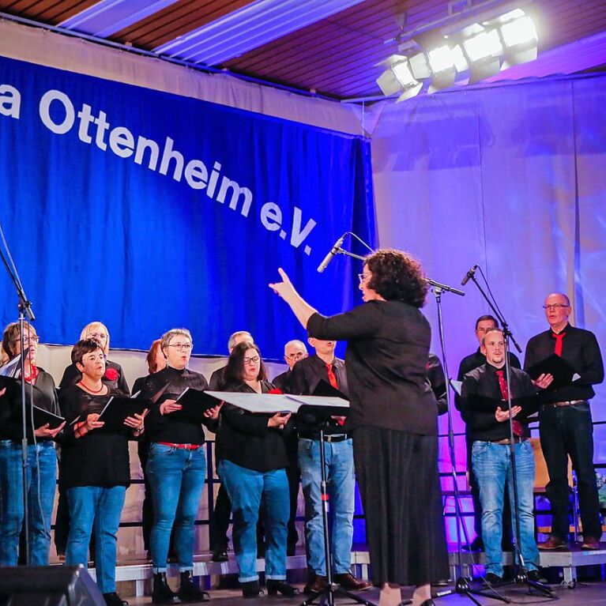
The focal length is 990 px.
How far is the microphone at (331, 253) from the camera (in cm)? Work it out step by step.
Opposite edges: (347, 234), (317, 271)
Real size parallel to the image plane ~ 27.3 cm
Size in pixels = sqrt((347 - 317)**2 + (271 - 234)**2) = 48 px
Depth = focal length * real size / size in pixels = 990 * 27.3 / 48 = 563.1 cm
